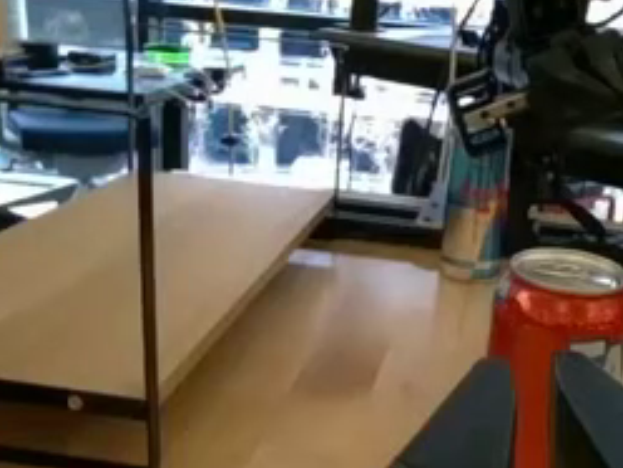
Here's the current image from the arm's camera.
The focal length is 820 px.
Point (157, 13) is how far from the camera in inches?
129.7
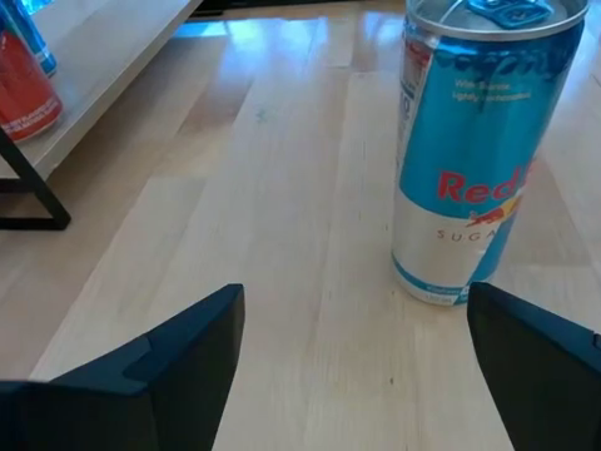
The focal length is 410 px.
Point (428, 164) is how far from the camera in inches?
5.8
